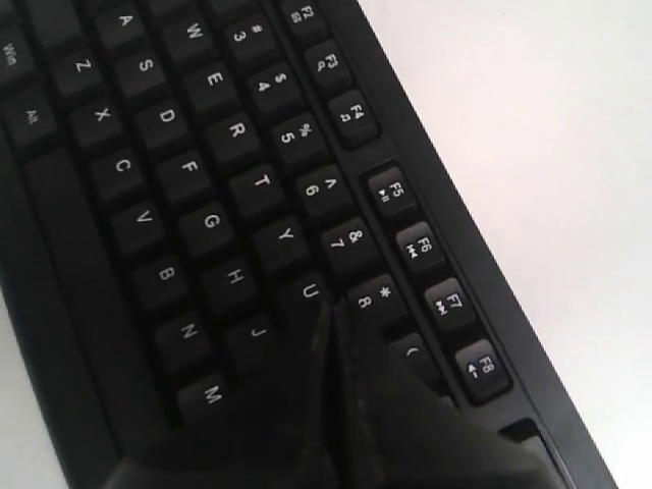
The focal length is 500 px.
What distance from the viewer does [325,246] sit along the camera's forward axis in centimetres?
15.3

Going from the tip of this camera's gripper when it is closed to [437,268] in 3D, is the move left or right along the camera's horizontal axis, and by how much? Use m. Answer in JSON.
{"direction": "right", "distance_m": 0.032}

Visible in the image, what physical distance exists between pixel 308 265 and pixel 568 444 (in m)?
0.09

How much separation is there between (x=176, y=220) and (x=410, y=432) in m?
0.12

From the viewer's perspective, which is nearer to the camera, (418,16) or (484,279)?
(484,279)

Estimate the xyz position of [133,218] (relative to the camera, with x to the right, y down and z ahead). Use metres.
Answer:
(-0.060, -0.002, 0.157)

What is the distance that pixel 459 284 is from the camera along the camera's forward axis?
14.9 centimetres

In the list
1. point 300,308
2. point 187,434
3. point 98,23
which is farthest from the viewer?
point 98,23

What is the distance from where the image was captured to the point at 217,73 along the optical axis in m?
0.17

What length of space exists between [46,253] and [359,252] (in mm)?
98

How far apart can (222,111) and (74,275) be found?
0.07 m

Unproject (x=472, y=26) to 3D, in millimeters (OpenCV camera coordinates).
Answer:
(55, -74, 189)

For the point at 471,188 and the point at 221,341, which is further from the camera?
the point at 471,188

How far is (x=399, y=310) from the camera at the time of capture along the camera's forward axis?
0.15m

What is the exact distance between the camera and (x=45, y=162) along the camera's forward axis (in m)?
0.16

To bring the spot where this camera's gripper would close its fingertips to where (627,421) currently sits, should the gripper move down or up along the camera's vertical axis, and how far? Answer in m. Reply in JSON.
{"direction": "down", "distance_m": 0.029}

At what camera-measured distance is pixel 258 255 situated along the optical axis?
154 mm

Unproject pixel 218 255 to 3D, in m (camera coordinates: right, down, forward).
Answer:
(-0.033, 0.009, 0.155)

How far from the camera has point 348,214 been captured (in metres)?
0.16

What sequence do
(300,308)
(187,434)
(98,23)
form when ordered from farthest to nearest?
(98,23), (300,308), (187,434)

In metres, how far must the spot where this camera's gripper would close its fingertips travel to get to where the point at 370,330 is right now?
0.03

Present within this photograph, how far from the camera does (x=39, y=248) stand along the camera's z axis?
0.525 feet

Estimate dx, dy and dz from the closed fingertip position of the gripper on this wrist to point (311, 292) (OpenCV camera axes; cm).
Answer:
(-0.6, -1.3, 3.1)

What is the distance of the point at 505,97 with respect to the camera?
18.3cm

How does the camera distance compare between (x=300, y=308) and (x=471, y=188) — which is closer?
(x=300, y=308)

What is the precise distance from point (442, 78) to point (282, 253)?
89mm
